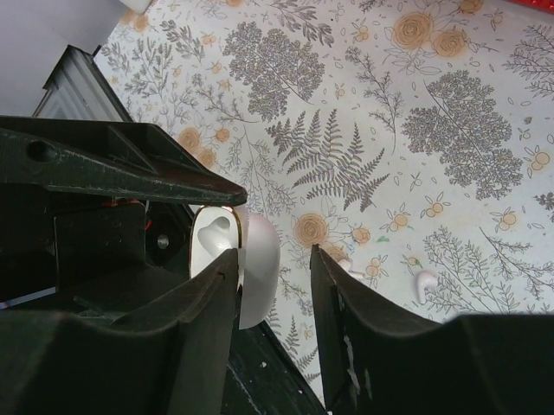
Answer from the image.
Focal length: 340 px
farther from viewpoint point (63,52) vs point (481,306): Point (63,52).
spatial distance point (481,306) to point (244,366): 0.27 meters.
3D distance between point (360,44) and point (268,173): 0.18 meters.
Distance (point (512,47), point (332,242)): 0.25 meters.
